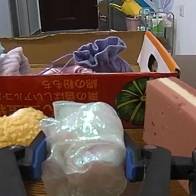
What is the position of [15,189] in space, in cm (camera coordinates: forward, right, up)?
(6.5, -2.4, -2.8)

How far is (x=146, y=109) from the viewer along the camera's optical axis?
23.1 cm

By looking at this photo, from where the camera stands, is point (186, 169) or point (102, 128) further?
point (102, 128)

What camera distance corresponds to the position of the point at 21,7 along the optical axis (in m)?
3.54

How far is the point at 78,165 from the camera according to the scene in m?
0.10

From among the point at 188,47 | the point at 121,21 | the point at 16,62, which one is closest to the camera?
the point at 16,62

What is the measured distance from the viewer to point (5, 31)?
9.961 feet

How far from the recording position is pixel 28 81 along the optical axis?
0.806ft

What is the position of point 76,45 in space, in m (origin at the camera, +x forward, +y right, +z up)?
(0.448, -0.041, 0.102)

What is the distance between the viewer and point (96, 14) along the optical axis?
4.43m

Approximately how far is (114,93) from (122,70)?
60 mm

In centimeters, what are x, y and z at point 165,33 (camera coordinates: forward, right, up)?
(184.6, 56.0, 52.2)

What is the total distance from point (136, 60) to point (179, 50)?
1.44 metres

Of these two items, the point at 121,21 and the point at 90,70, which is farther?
the point at 121,21

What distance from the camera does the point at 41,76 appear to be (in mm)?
242

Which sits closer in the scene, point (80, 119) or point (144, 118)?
point (80, 119)

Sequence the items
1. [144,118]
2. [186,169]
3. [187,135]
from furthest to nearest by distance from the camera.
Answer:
[144,118]
[187,135]
[186,169]

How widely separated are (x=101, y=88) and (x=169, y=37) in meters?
1.81

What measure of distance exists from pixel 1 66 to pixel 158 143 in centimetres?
24.1

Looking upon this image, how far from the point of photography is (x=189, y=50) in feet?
5.02

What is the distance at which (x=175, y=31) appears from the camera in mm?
1805

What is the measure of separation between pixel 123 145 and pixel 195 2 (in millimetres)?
1483

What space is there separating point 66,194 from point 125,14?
2.73 meters
